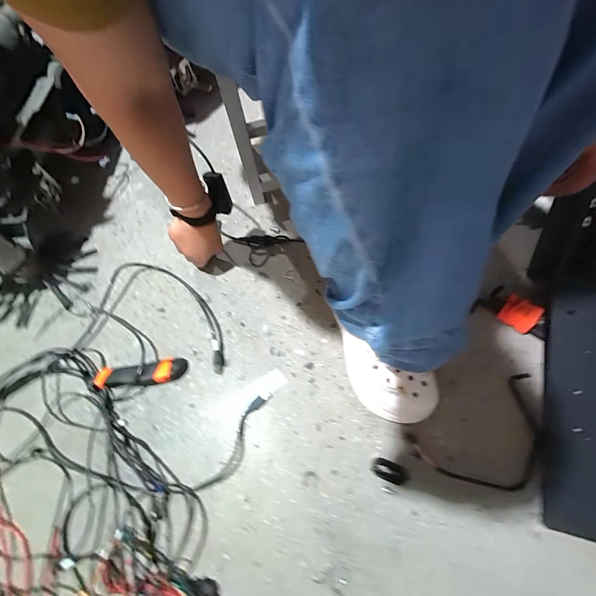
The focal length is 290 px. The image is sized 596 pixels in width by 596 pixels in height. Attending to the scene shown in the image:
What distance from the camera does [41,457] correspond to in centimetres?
44.8

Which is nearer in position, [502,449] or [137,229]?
[502,449]

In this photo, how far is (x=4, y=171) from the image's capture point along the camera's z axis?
0.52 m

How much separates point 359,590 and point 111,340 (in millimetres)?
555

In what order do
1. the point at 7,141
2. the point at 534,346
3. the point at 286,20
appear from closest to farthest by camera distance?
1. the point at 286,20
2. the point at 534,346
3. the point at 7,141

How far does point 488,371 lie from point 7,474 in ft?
2.50

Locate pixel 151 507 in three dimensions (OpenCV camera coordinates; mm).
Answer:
(-208, 298, 404)

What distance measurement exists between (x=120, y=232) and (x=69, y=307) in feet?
0.63

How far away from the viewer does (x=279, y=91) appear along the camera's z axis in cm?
17.5

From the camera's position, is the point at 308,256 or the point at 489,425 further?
the point at 308,256

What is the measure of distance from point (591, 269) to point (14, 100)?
1058 millimetres

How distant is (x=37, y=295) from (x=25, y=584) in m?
0.47

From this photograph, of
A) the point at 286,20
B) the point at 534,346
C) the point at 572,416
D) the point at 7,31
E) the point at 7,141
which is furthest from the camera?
the point at 7,31

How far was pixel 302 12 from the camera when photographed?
133 mm

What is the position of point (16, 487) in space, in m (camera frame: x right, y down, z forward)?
(-0.418, 0.283, 0.427)

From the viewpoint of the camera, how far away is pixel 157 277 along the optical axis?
597 millimetres

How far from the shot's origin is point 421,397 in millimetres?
382

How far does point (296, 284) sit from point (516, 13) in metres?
0.45

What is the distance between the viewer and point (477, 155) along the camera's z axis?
0.17 meters

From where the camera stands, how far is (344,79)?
13.9cm

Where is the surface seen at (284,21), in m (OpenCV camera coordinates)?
(-0.006, -0.128, 0.142)

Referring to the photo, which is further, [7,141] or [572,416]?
[7,141]

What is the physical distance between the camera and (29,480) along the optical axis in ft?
1.41
